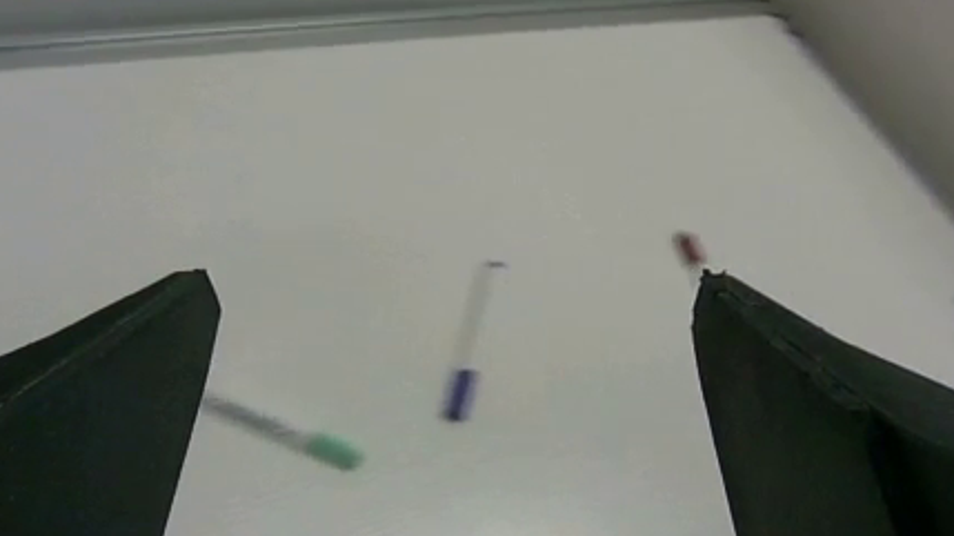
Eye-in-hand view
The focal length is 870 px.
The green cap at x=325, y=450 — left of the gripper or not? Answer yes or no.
yes
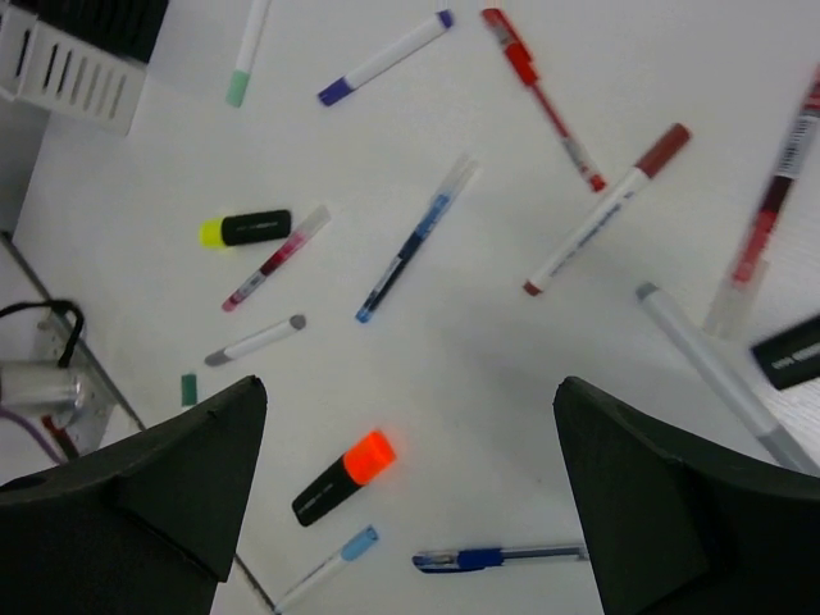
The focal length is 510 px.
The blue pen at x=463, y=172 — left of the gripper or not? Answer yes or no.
no
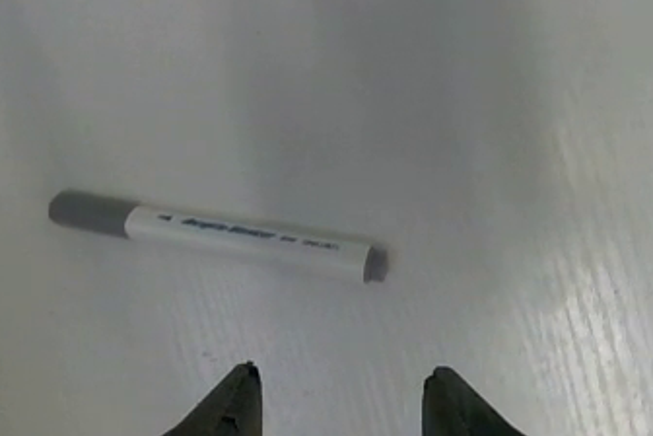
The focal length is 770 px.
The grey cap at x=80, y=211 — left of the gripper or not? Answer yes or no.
yes
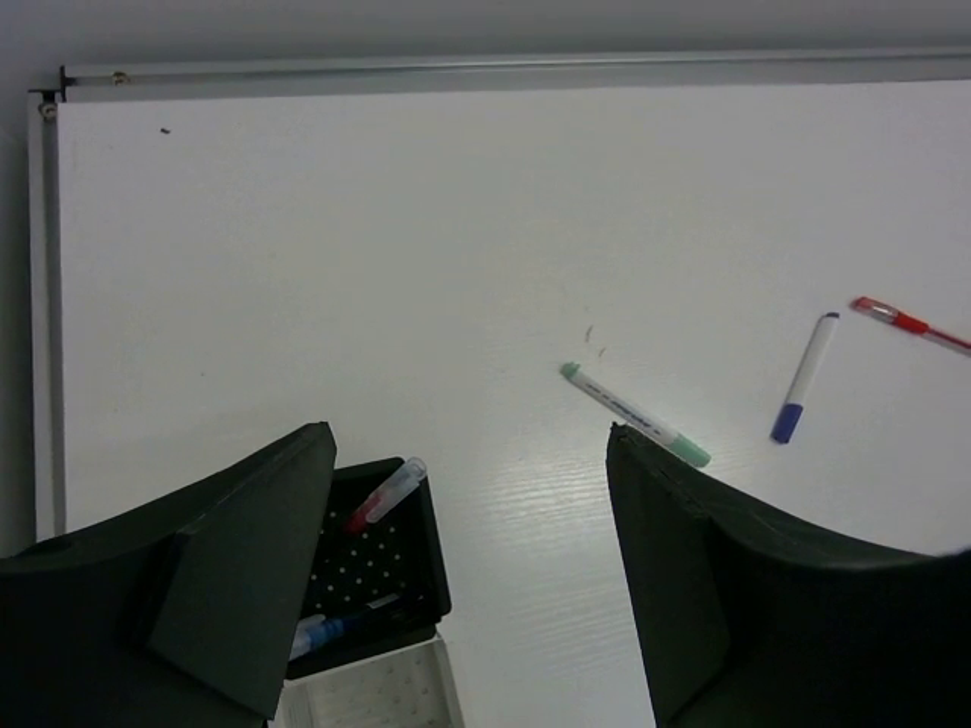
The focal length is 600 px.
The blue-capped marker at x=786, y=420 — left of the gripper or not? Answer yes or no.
no
